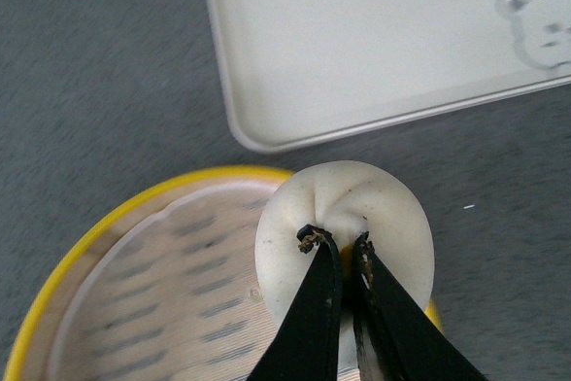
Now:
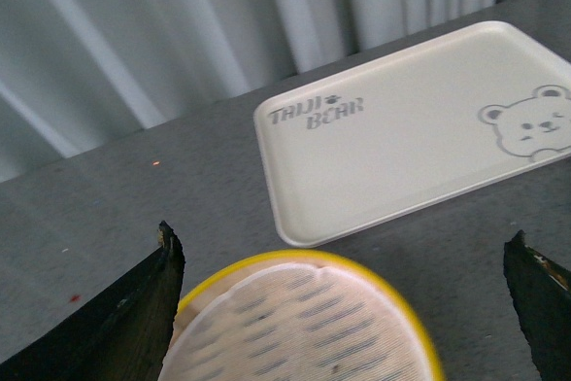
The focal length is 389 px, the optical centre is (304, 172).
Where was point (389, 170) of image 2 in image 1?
[380, 60]
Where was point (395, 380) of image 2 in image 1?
hidden
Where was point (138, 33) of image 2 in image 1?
out of view
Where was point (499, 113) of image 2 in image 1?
[523, 4]
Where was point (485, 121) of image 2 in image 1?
[504, 13]
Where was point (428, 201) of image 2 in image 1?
[426, 110]
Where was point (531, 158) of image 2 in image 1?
[551, 73]
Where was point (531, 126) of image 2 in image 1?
[558, 30]
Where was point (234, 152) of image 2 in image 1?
[171, 0]
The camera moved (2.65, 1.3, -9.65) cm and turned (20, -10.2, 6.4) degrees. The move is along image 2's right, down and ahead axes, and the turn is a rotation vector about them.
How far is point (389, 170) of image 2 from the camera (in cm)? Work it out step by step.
Match in image 1: (380, 60)
Lens distortion: small
Corrected for the turn = (380, 60) rotated by (-20, 10.2, -6.4) degrees = (445, 185)
Disparity in x = 445 − 389 = 56 px
Pixels from centre = 445 − 304 = 141 px
Depth = (focal length × move right − pixels from centre × move ahead) ÷ disparity = (389 × 2.65 − 141 × (-9.65)) ÷ 56 = (1030.85 − (-1360.65)) ÷ 56 = 2391.5 ÷ 56 = 42.7 cm
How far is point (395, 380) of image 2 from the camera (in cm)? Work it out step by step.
Match in image 1: hidden, so can't triangulate
Depth ≈ 25.9 cm
